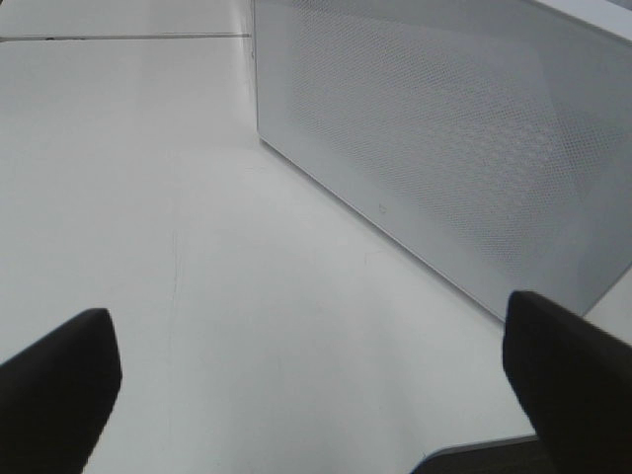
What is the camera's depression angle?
about 51°
